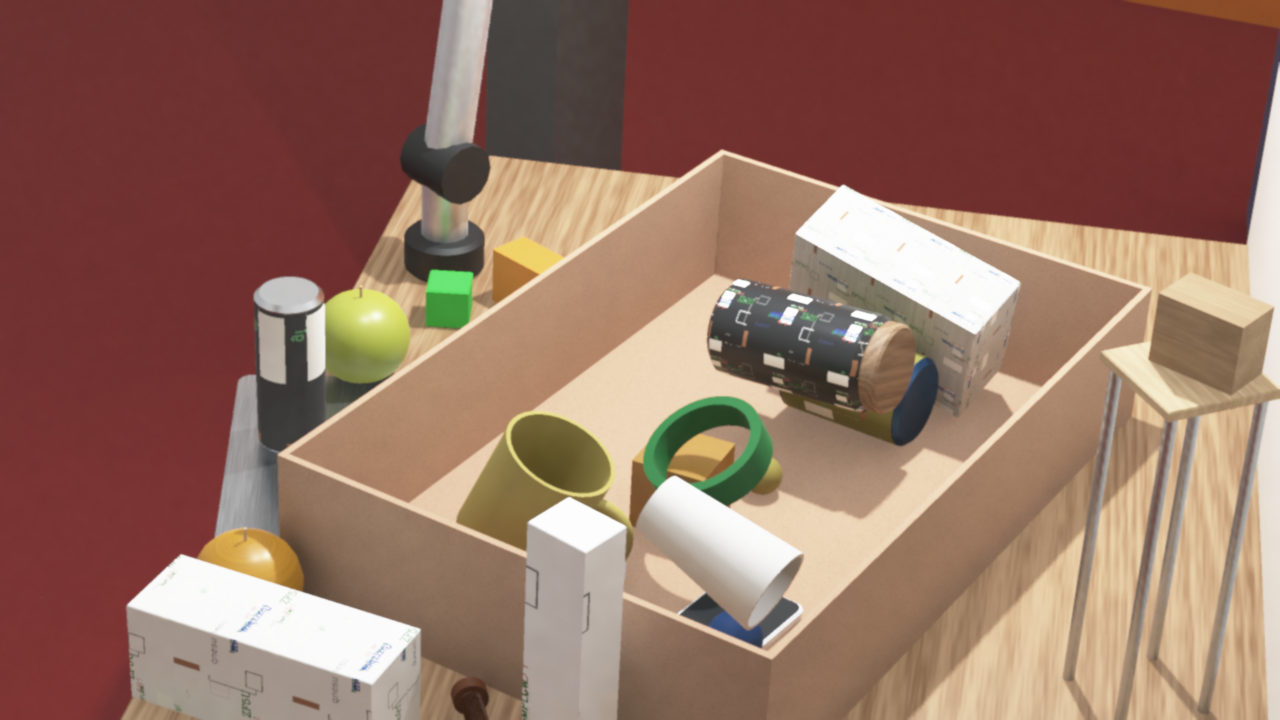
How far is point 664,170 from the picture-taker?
4.350 meters

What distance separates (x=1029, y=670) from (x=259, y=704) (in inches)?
21.30

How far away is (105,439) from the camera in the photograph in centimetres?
360.8

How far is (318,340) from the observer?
209.5 centimetres

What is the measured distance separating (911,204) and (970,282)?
7.007 feet

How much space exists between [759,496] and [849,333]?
145mm

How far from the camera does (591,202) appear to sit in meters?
2.525

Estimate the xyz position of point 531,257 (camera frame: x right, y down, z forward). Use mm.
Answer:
(-92, -87, 2327)

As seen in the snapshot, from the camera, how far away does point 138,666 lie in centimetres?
185.4

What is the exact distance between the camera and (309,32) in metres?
4.741

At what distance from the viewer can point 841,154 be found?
4428 millimetres

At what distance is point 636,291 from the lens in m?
2.294

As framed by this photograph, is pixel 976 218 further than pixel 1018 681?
Yes

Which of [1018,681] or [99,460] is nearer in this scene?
[1018,681]

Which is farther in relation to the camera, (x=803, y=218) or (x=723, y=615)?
(x=803, y=218)

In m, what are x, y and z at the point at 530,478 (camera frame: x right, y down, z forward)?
(-0.075, 0.081, 1.874)

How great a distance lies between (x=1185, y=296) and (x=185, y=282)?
242.6cm
